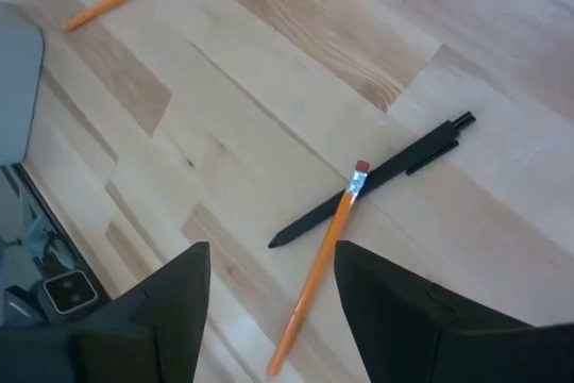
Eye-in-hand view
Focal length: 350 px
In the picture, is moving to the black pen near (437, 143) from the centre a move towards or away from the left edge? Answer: away from
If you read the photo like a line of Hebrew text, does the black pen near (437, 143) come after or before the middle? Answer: before
